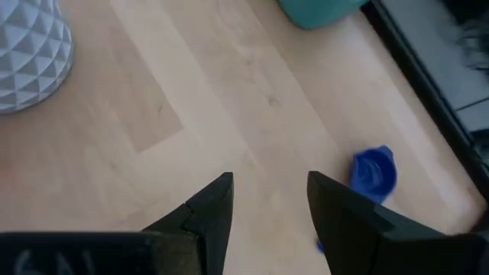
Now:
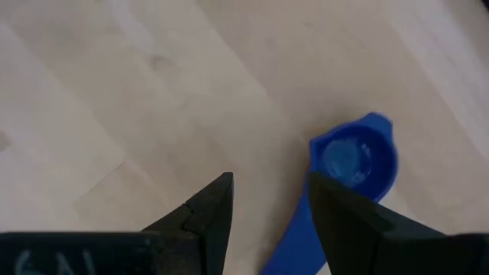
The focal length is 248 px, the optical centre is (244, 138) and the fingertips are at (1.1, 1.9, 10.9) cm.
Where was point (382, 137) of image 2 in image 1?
[389, 160]
